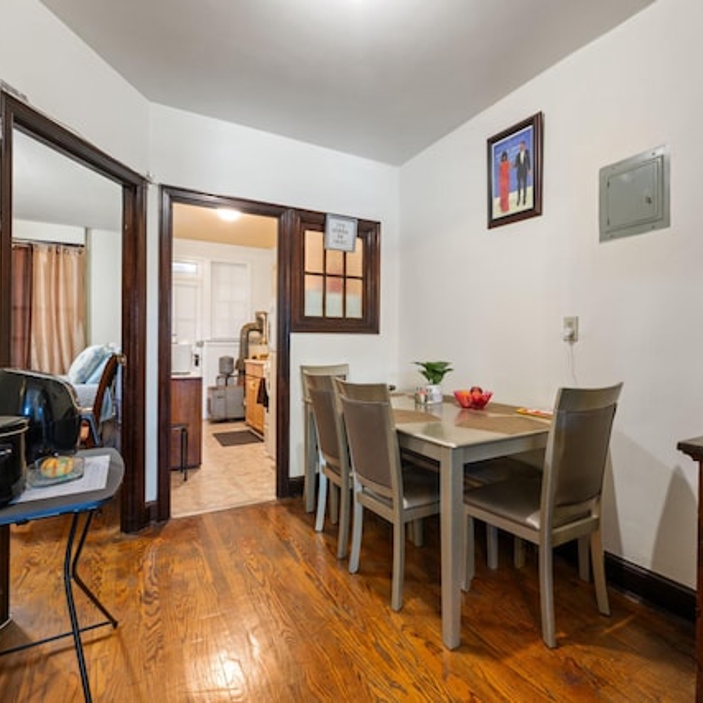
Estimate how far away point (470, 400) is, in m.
2.281
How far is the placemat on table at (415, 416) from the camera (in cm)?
209.4
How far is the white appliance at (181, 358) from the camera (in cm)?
423.8
